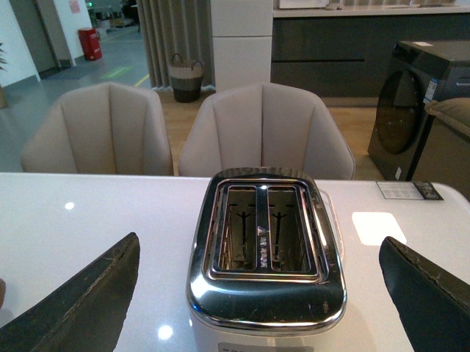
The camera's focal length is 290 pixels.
For alignment with the toaster at pixel column 266, row 286, how should the TCP move sideways and vertically in the tool frame? Tell me briefly.
That's 20 millimeters to the right and 143 millimeters down.

